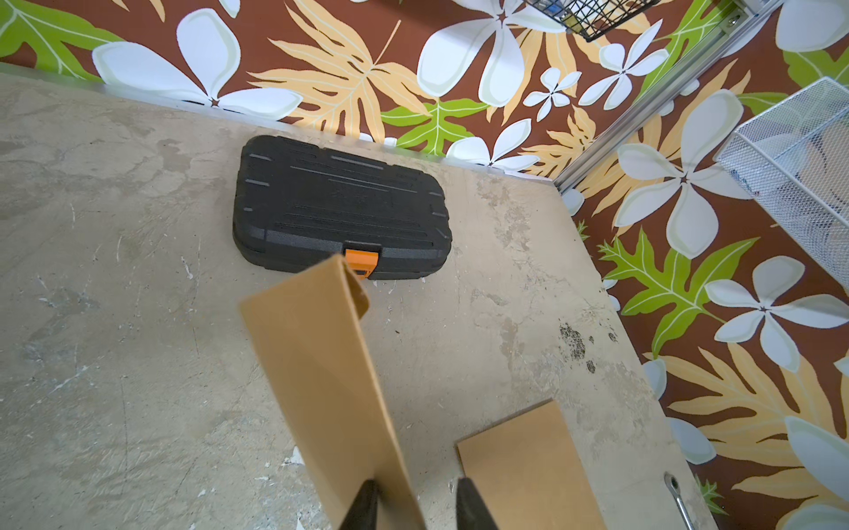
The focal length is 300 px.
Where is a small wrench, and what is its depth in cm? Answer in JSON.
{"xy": [670, 479], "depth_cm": 42.5}
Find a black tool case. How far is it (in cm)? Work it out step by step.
Pixel: (323, 203)
Edge pixels: (235, 197), (448, 226)
Span in pixels = sqrt((448 - 235)**2 + (226 - 197)**2) = 215 px
True span ~ 23.0 cm
Depth = focal length * true span / span in pixels = 300 * 23.0 / 215 = 32.1 cm
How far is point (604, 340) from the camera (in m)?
0.509
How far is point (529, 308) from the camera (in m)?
0.468
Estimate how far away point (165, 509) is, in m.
0.217
